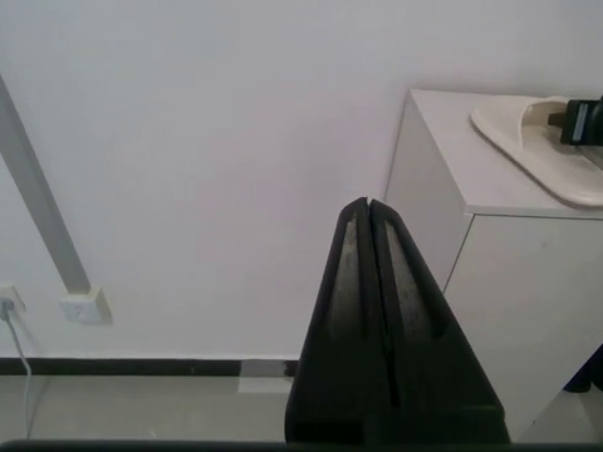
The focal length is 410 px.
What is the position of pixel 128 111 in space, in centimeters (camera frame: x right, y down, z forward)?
(-26.4, -17.7, 64.6)

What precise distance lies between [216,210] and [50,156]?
0.901 feet

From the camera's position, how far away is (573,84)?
63.4cm

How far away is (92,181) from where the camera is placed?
71.8cm

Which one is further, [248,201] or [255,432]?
[255,432]

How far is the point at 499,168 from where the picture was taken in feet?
1.414

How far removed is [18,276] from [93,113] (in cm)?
42.0

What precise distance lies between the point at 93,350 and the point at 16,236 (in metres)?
0.356

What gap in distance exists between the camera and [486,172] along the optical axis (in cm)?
42.3

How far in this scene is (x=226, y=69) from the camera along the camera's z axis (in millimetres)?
611

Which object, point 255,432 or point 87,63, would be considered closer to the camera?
point 87,63

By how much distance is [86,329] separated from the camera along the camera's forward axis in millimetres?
955

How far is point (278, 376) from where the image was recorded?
1074mm

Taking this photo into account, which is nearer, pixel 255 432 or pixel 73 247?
pixel 73 247

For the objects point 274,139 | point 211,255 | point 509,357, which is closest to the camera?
point 509,357

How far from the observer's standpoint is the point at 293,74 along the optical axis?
0.615 metres

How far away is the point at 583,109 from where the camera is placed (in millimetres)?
405

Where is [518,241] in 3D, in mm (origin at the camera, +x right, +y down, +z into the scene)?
(227, 16, 406)

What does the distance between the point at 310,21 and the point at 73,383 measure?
100.4 cm

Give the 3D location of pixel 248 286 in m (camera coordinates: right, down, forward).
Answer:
(-0.113, 0.131, 0.880)

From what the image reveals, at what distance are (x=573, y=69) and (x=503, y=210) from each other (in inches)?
16.46

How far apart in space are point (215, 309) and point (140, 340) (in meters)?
0.217

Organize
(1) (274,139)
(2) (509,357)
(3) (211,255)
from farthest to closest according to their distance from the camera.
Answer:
1. (3) (211,255)
2. (1) (274,139)
3. (2) (509,357)
